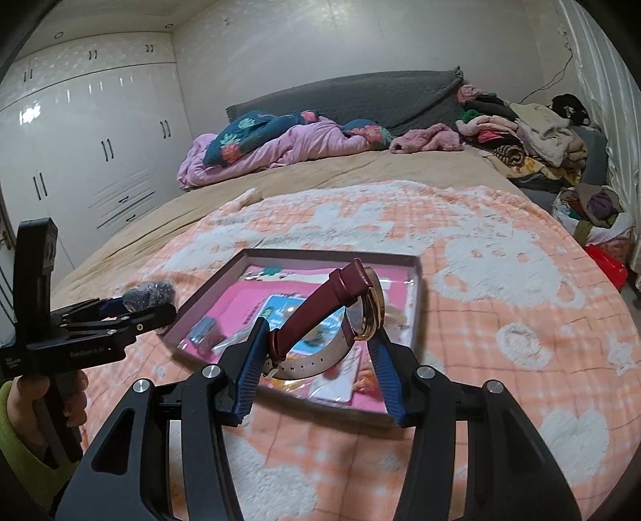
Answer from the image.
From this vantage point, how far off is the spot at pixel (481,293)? Approximately 10.9 inches
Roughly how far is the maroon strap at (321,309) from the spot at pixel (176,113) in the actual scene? Approximately 126.2 inches
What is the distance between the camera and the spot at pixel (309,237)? Approximately 19.8 inches
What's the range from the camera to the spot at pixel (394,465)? Approximately 5.5 inches
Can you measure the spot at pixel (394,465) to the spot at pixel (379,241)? Approximately 14.6 inches
